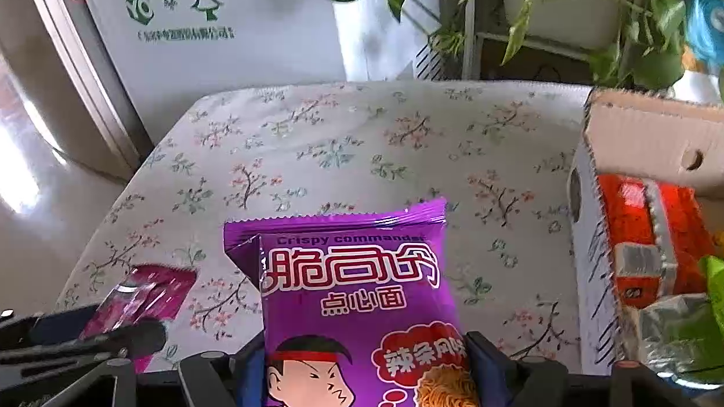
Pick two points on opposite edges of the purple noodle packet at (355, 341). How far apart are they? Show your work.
Actual size: about 5.5 cm
Edge pixels: (266, 356), (459, 324)
Apparent size = sqrt((459 - 266)^2 + (356 - 324)^2) = 196 px
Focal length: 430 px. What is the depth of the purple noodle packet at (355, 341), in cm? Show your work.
Depth = focal length * actual size / apparent size = 430 * 5.5 / 196 = 12.1 cm
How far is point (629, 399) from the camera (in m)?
0.067
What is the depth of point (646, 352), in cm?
17.4
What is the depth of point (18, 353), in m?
0.132
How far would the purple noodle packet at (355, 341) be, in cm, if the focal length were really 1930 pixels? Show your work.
Depth = focal length * actual size / apparent size = 1930 * 5.5 / 196 = 54.2 cm
